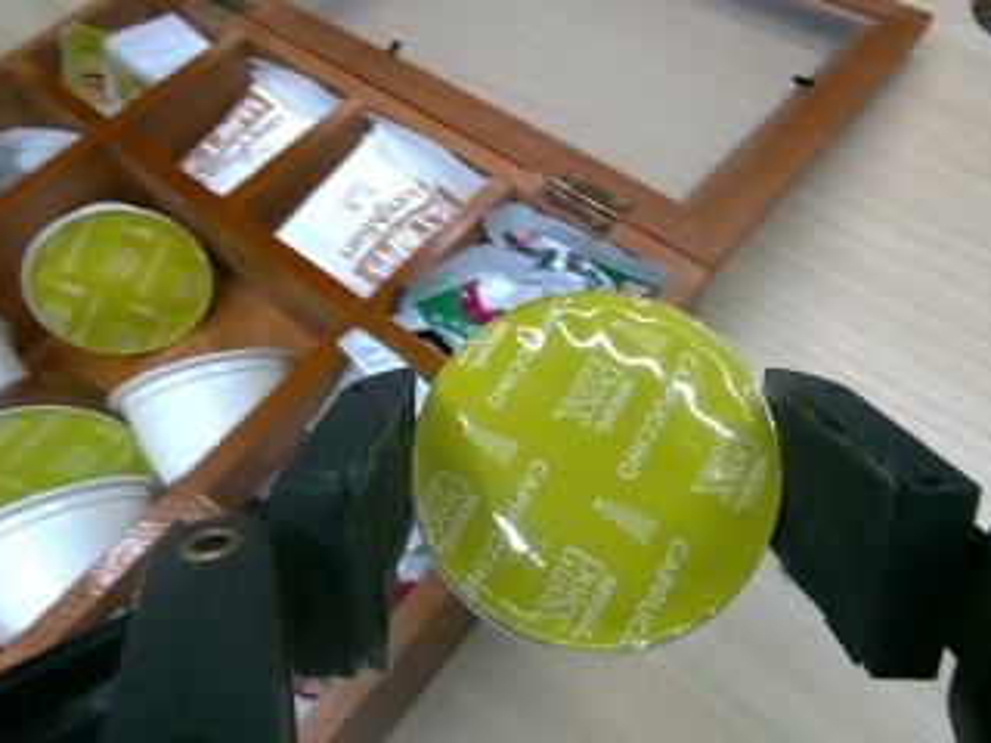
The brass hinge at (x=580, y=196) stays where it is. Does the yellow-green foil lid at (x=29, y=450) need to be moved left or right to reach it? right
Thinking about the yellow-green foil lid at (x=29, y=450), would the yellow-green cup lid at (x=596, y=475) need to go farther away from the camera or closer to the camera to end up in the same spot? farther
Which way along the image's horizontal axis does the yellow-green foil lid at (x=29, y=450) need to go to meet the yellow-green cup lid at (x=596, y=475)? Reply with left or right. right
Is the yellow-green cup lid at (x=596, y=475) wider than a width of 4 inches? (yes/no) no
